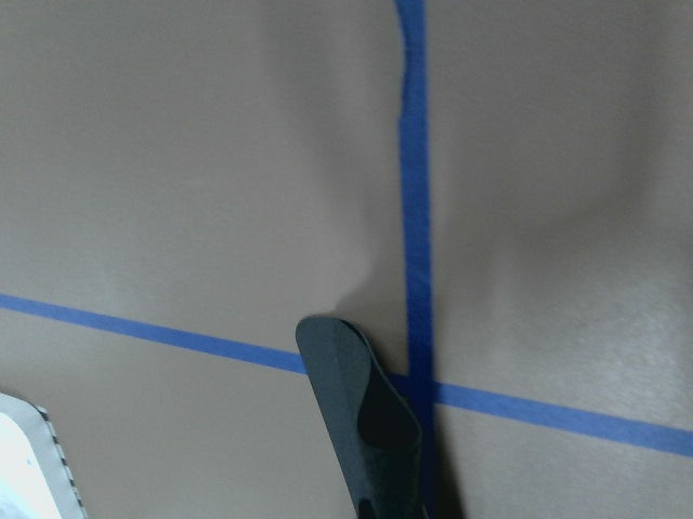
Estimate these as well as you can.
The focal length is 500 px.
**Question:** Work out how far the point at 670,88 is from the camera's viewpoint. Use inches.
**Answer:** Approximately 5.1 in

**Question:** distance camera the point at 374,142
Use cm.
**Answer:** Approximately 16.8 cm

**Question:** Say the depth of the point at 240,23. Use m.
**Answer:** Approximately 0.172 m

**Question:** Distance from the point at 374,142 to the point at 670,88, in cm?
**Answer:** Approximately 8.5 cm

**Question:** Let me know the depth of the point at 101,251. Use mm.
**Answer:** Approximately 250 mm

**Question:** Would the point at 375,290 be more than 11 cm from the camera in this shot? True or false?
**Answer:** True

